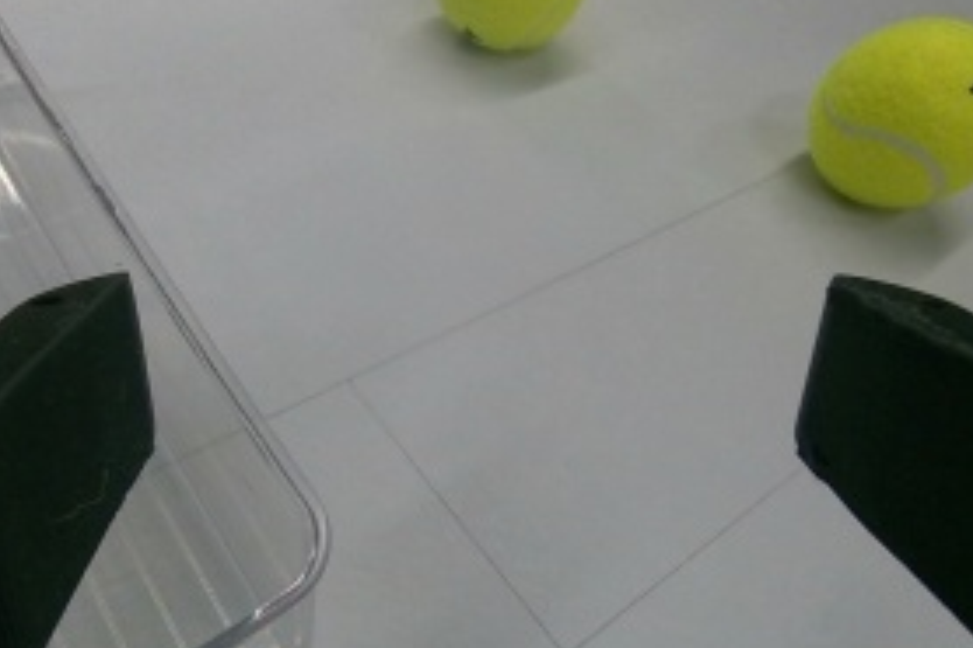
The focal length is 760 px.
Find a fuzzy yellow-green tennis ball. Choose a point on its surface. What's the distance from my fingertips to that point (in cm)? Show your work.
Where the fingertips would meet: at (460, 345), depth ≈ 10.8 cm
Fuzzy yellow-green tennis ball: at (918, 99), depth ≈ 25.2 cm
Ahead = object depth - fingertip depth = 25.2 - 10.8 = 14.4 cm
Right of the fingertips ≈ 16.0 cm
Down from the fingertips ≈ -8.9 cm
Total distance = √(ahead² + right² + down²) = √(14.4² + 16.0² + (-8.9)²) = 23.3 cm
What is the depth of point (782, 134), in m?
0.323
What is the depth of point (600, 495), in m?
0.200
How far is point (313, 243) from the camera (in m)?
0.243
